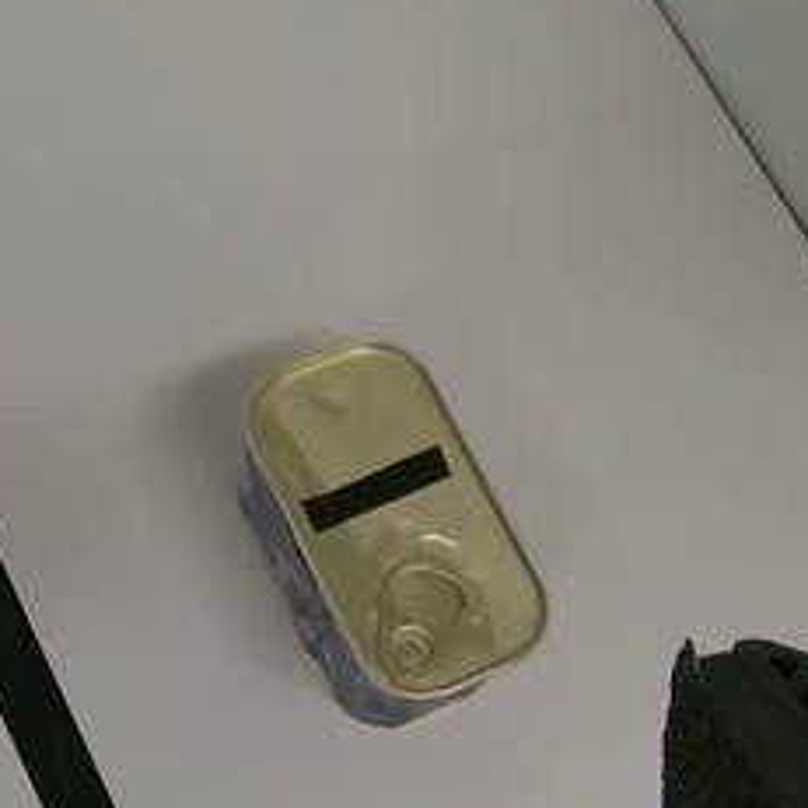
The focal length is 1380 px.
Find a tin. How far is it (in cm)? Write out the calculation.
Pixel: (390, 547)
Opposite edges: (297, 366), (462, 695)
Apparent size = √((462 - 297)² + (695 - 366)²) = 368 px
True size ≈ 10.2 cm
Depth = focal length × true size / apparent size = 1380 × 10.2 / 368 = 38.2 cm
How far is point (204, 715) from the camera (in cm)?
39.6
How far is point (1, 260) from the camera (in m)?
0.433
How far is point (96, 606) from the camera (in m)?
0.401
